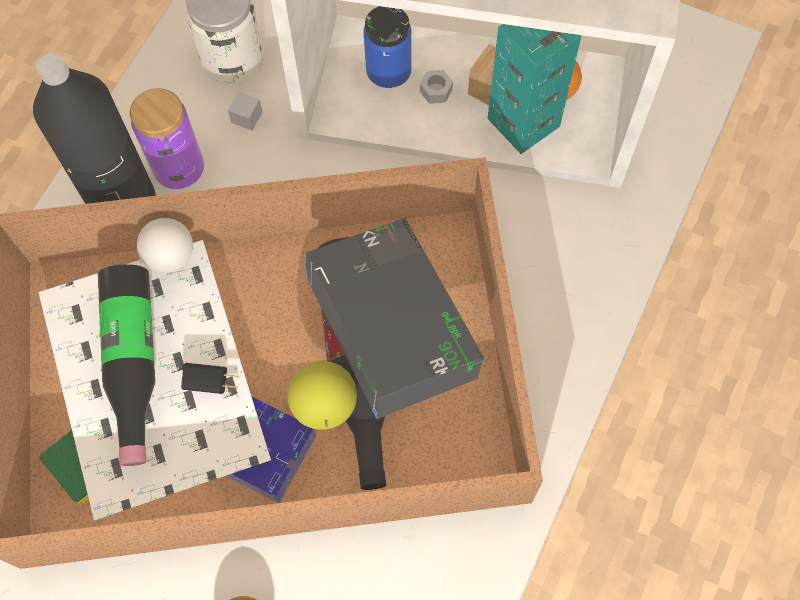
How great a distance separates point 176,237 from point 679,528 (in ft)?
3.517

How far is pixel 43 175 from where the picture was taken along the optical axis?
2191 mm

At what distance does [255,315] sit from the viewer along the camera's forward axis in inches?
54.71

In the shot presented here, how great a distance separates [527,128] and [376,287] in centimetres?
31.3

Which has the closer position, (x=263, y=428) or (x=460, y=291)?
(x=263, y=428)

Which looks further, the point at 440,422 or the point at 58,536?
the point at 440,422

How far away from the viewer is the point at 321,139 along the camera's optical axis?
4.861 ft

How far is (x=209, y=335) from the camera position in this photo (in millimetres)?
1332

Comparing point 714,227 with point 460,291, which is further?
point 714,227

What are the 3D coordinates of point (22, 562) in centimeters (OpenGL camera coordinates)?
(-42.6, -29.6, -124.5)

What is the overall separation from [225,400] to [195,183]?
1.065ft

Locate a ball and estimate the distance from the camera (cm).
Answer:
[165, 245], 130.8 cm

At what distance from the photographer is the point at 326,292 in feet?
4.088

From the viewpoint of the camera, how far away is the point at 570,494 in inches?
76.39

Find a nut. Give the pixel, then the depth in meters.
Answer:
(438, 79), 1.490 meters

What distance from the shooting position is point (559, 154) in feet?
4.776

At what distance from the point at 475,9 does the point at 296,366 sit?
1.587 ft

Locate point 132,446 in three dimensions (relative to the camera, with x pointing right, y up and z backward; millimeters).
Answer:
(-301, -165, -1241)

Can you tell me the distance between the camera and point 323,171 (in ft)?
4.820
